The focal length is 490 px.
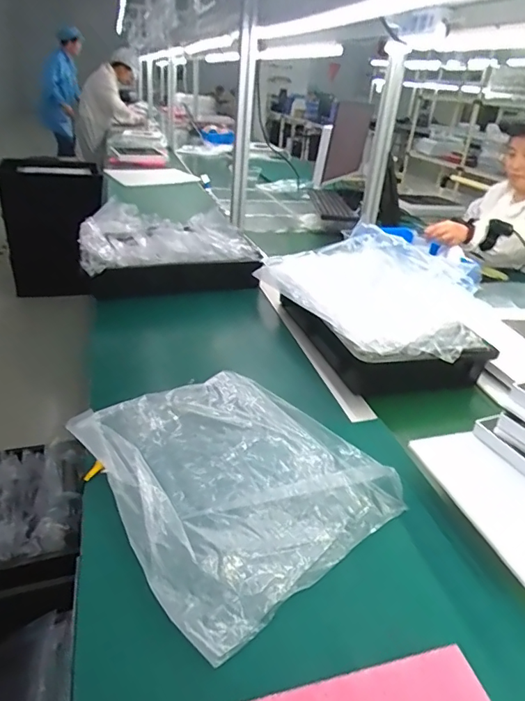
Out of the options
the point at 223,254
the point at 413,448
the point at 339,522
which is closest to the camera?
the point at 339,522

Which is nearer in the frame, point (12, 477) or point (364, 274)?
point (364, 274)

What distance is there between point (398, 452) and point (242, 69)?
102.4 centimetres

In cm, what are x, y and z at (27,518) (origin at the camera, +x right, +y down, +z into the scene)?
(-56.0, 40.1, 116.4)

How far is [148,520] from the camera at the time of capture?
53.7 centimetres

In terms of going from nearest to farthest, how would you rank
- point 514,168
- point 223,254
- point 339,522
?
point 339,522, point 223,254, point 514,168

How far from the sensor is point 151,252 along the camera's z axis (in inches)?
43.60

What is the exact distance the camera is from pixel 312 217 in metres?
1.694

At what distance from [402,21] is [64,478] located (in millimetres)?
1417

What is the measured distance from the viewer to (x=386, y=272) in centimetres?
110.7

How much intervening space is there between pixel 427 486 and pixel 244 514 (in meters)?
0.278

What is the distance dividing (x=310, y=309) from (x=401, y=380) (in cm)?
20.3

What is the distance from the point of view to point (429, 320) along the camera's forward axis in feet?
3.436

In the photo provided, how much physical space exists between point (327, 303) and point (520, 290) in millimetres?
609

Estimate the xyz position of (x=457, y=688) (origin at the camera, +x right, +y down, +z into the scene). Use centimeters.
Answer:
(16.5, 28.5, 41.2)

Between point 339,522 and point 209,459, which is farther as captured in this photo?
point 209,459

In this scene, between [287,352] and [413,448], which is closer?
[413,448]

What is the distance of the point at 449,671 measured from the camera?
1.392 ft

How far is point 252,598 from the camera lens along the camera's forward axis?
0.476 meters

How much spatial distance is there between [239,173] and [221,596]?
1179 millimetres

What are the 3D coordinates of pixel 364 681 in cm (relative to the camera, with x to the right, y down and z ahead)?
(8.6, 27.8, 41.1)

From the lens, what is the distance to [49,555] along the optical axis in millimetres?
1092

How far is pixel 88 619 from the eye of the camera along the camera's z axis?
2.529 ft
